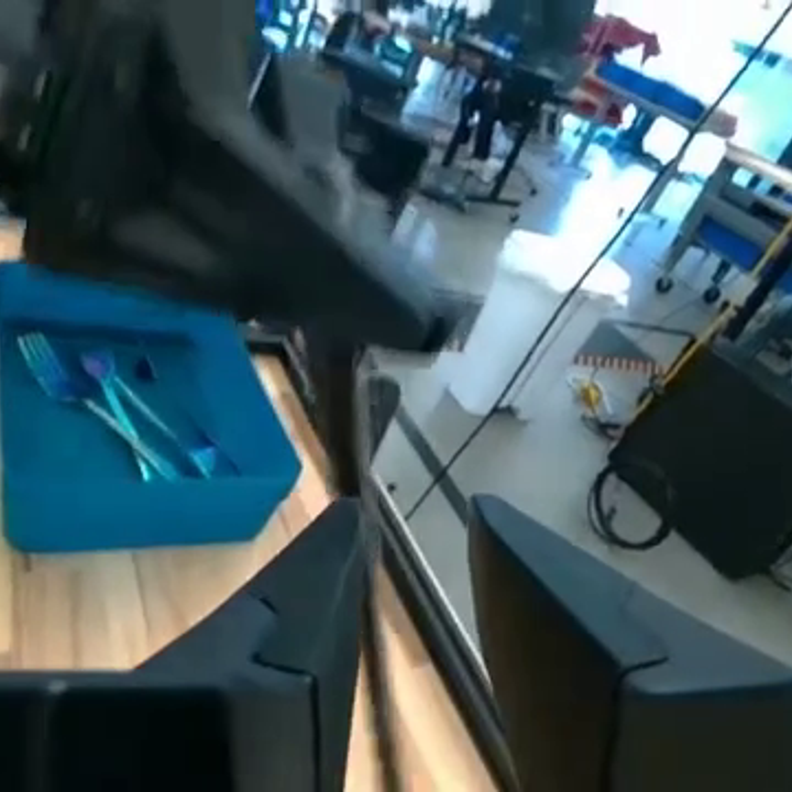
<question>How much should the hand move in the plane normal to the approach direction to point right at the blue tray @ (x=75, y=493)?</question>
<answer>171 mm to the left and 136 mm down.</answer>
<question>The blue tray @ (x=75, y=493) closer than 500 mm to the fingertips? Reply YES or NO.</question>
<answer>YES.</answer>
